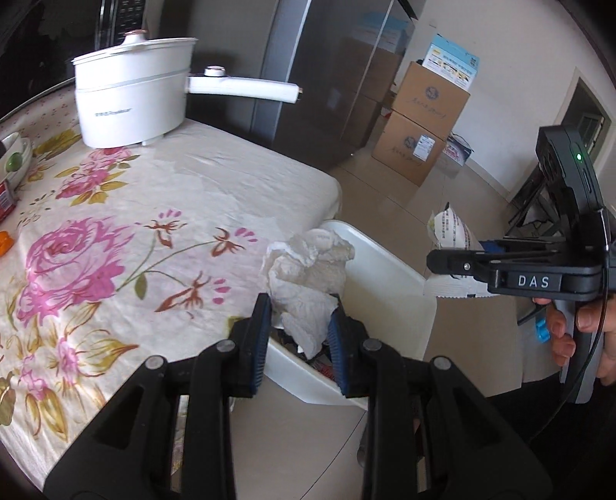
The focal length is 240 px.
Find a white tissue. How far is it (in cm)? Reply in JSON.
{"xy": [302, 269], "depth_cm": 11.6}
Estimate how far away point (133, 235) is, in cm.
20.2
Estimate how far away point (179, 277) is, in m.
0.187
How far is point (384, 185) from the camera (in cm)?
102.6
